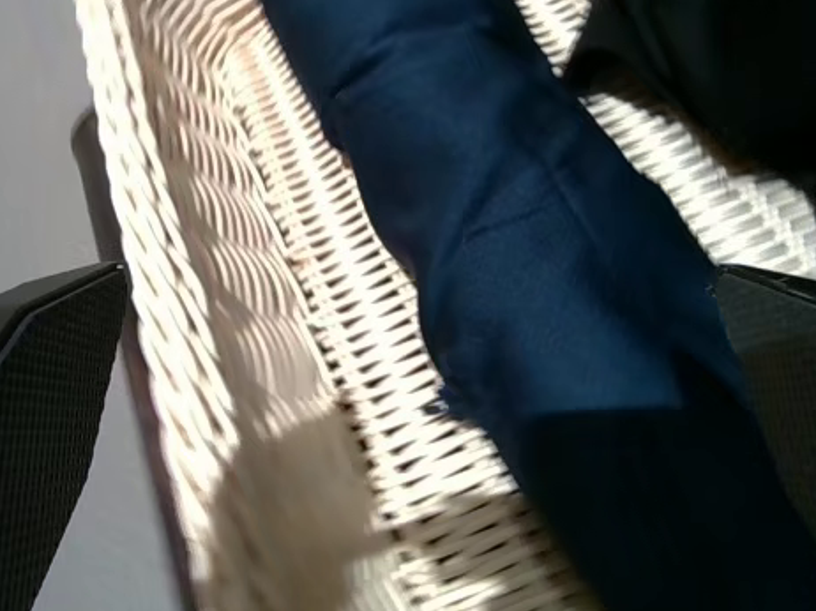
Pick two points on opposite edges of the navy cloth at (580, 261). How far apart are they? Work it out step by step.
True span: about 6.5 cm
Edge pixels: (424, 338), (677, 215)
Apparent span = sqrt((677 - 424)^2 + (338 - 215)^2) = 281 px
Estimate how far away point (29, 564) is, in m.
0.08
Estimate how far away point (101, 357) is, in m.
0.10
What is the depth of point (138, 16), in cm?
24.4
